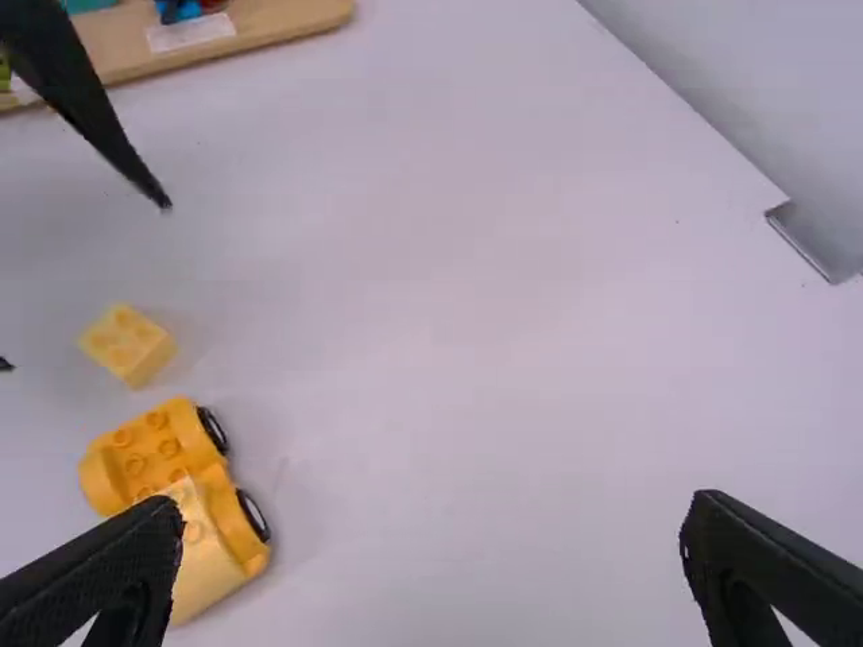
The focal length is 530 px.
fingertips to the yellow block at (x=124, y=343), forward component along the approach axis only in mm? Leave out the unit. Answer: 172
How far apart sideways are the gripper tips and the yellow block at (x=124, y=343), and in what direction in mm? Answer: left by 162
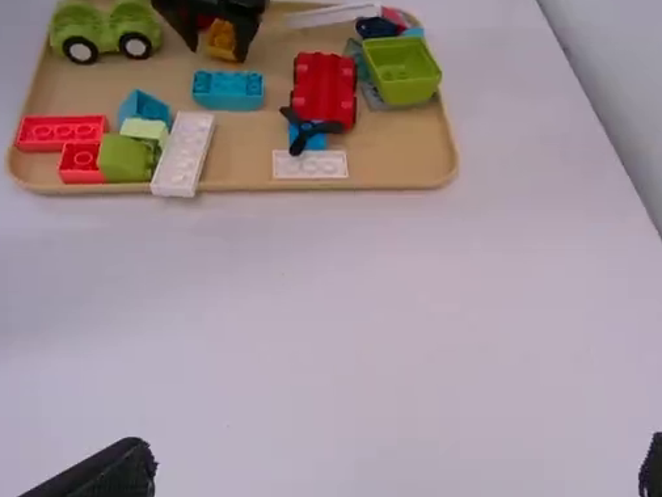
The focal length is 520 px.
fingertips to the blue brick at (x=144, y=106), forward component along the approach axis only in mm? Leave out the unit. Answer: 391
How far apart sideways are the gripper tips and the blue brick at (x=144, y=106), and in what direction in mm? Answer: left by 223
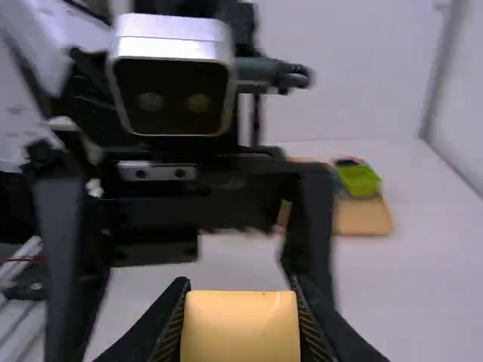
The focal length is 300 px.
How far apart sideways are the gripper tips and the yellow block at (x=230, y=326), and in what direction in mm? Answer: left by 4
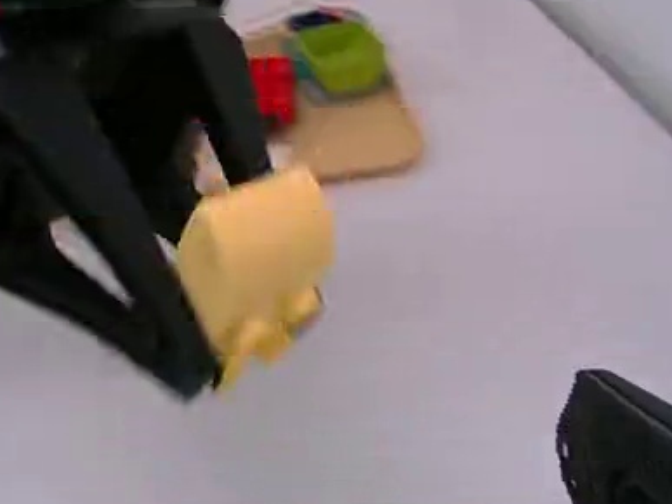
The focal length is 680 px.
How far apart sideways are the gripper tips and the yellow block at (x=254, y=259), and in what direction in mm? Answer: right by 2
